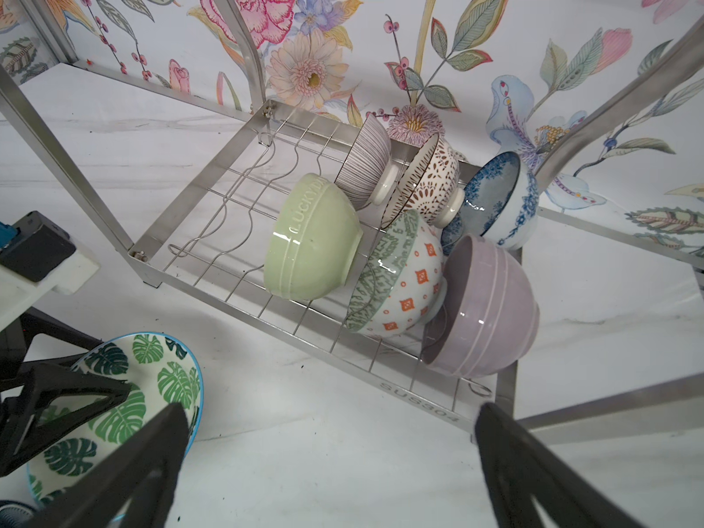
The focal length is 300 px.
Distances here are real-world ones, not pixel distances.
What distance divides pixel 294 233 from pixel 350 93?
13.02 inches

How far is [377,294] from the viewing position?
0.23 meters

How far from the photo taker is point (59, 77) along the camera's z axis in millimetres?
499

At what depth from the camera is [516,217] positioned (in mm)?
278

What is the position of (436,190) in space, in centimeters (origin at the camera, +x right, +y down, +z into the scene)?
(8.1, -6.8, 29.3)

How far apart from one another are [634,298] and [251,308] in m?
0.47

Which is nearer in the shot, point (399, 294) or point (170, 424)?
point (170, 424)

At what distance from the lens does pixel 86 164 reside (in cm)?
40.5

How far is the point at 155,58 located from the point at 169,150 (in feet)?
0.73

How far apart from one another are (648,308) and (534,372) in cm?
18.7

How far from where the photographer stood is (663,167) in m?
0.41

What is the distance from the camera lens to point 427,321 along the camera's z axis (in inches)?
10.31

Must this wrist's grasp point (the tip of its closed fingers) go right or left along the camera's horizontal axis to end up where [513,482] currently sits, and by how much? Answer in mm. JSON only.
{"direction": "right", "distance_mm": 51}

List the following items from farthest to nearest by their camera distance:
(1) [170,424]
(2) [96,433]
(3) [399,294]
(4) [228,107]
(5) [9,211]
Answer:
(4) [228,107], (5) [9,211], (2) [96,433], (3) [399,294], (1) [170,424]

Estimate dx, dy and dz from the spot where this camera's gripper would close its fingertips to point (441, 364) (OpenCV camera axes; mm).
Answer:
(76, 25, 138)

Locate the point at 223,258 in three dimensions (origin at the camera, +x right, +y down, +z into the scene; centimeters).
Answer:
(-16.2, -0.7, 35.6)

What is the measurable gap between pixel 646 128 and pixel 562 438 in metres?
0.39

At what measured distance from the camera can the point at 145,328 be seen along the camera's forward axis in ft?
1.00

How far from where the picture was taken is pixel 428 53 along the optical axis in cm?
39.1

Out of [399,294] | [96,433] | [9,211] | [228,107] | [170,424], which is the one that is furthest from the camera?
[228,107]

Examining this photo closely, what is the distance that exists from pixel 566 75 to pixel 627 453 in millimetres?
385

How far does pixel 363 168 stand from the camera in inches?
11.86

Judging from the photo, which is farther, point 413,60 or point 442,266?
point 413,60

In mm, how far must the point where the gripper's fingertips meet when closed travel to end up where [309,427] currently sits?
212

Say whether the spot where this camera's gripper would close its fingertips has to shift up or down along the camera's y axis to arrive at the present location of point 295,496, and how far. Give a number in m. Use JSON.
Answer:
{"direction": "down", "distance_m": 0.138}

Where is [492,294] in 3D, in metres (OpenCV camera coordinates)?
(0.096, 0.019, 0.212)

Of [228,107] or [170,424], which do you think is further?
[228,107]
